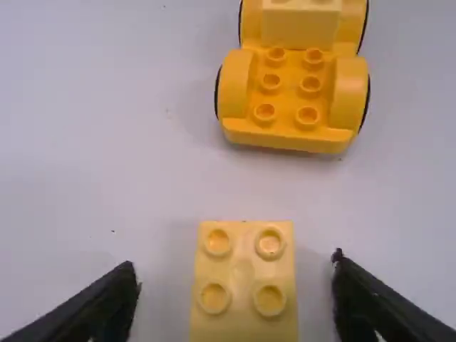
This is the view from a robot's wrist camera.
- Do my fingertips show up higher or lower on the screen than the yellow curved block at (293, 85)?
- Lower.
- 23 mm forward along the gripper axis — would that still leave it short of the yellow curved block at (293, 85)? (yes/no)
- Yes.
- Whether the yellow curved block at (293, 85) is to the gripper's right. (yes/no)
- Yes.
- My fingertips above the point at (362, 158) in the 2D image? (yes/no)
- No.
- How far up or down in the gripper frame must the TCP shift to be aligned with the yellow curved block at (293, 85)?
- Up 55 mm.
